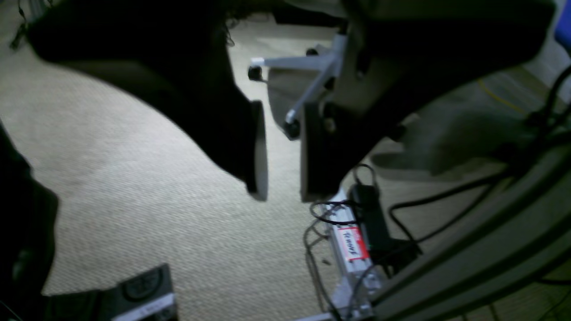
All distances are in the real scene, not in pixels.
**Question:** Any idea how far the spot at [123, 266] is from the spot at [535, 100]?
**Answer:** around 1.931 metres

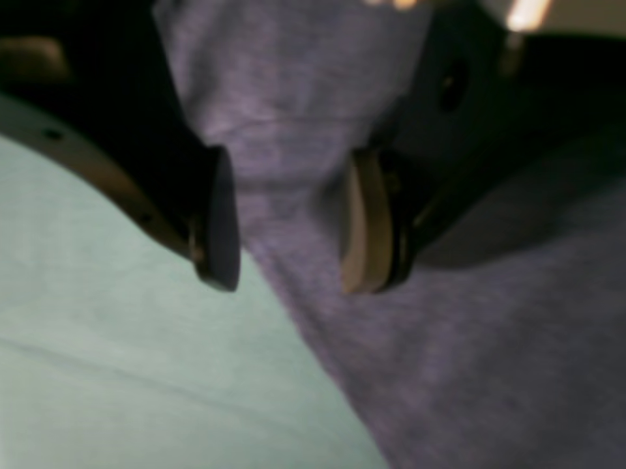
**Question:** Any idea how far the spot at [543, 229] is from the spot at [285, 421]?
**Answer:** around 0.124 metres

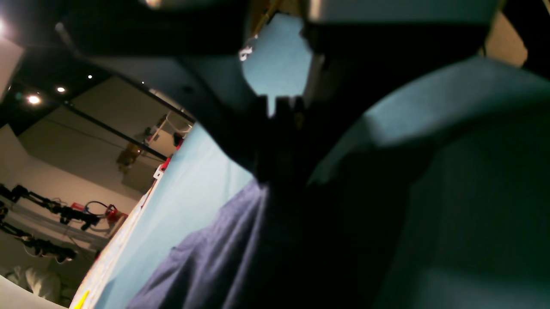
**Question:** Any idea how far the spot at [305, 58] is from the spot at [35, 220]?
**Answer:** around 1.889 metres

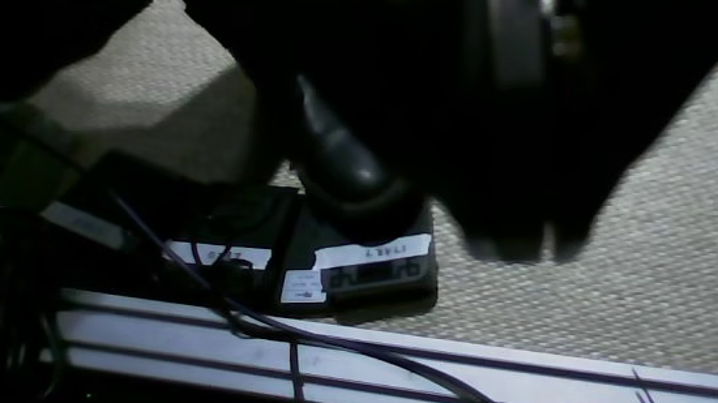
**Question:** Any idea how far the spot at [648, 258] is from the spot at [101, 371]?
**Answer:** around 0.444 metres

